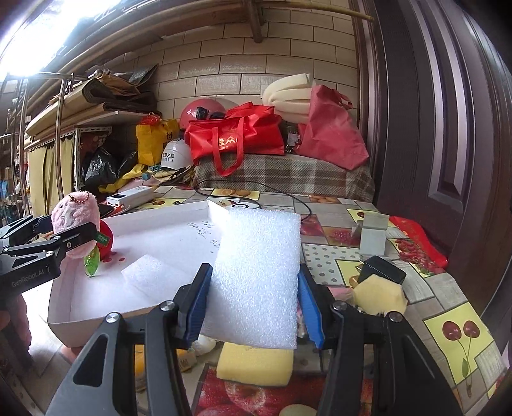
For the yellow sponge at (244,364) to reach the box at (182,236), which vertical direction in the image does it need to move? Up.
The yellow sponge at (244,364) is staying where it is; to get the box at (182,236) there, must it go farther from the camera or closer to it? Closer.
